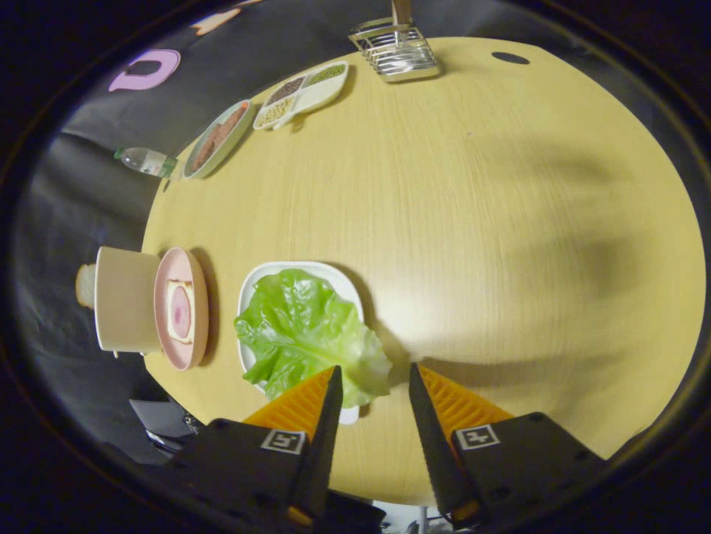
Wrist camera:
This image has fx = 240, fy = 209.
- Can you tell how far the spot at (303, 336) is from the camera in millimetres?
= 191
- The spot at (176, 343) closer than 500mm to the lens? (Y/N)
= Y.
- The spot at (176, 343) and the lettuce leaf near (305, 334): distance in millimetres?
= 320
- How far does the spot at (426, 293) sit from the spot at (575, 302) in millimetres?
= 120
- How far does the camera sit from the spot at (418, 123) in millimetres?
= 202
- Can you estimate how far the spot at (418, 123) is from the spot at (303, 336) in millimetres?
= 257
